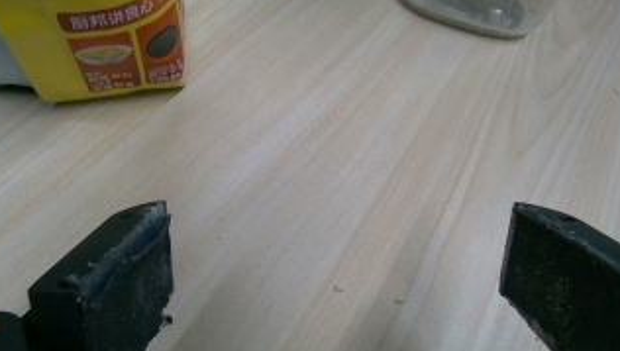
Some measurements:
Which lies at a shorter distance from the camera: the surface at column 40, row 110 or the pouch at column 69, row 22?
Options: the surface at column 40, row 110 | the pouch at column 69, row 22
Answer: the pouch at column 69, row 22
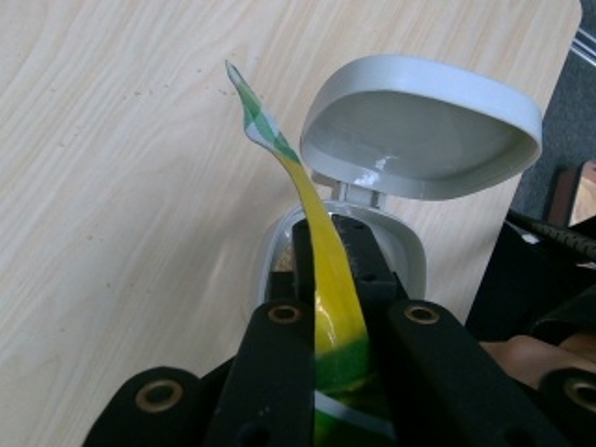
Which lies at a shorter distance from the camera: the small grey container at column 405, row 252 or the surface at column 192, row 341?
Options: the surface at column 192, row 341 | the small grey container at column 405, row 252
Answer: the small grey container at column 405, row 252
